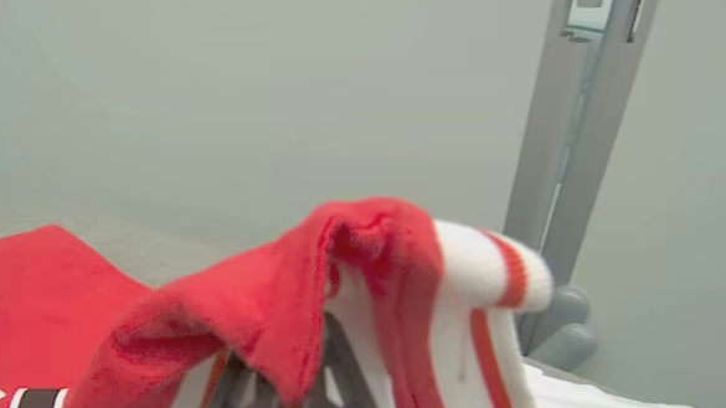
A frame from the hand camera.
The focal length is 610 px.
### dist pixel (638, 143) to pixel (207, 93)? Report lengths in cm. Digits only.
44.5

### Distance of pixel (339, 159) relative to pixel (660, 380)? Report lengths in cm. Digits only.
38.3

### Quick one: depth of pixel (68, 282)? Report lengths in cm. Digits only.
30.7

### Estimate the camera's range to pixel (660, 380). Report lengths in cm. Digits only.
61.6

### Does pixel (339, 159) appear deeper in the image than pixel (638, 143)? Return a boolean.
true

### Compute the depth of pixel (207, 93) in camera coordinates. Report lengths in cm. Digits only.
71.9

### Find the real distance, not the image one, between pixel (22, 36) and pixel (413, 153). Report lengths in cm. Digits only.
58.1

